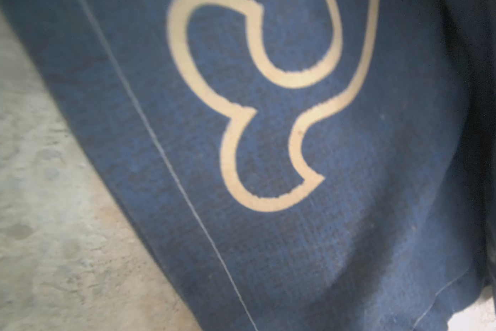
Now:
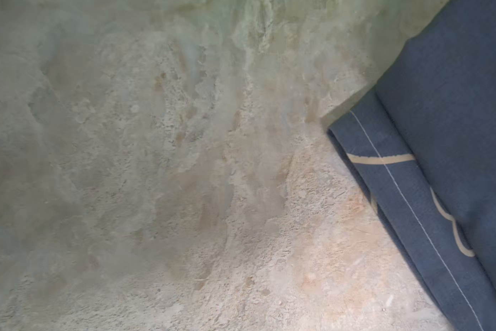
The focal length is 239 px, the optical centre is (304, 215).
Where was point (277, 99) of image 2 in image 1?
out of view
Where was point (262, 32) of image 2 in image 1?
out of view
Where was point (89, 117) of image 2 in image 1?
out of view
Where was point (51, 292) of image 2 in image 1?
out of view
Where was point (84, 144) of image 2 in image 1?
out of view
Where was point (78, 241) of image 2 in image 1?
out of view
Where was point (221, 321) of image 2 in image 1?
out of view
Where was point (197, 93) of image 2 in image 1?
out of view
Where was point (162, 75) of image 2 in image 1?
out of view
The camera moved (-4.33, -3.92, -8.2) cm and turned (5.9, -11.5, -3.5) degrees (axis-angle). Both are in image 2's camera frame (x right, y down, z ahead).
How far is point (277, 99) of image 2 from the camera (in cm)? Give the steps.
Match in image 1: out of view, so can't triangulate
Depth by eye ≈ 15.4 cm
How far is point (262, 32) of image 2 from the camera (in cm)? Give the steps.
Match in image 1: out of view, so can't triangulate
Depth by eye ≈ 15.0 cm
